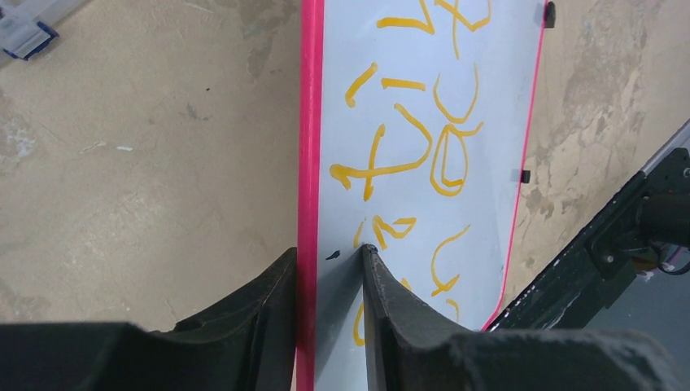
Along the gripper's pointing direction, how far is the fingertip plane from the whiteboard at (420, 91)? roughly 5.9 centimetres
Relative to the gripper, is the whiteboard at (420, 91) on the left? no
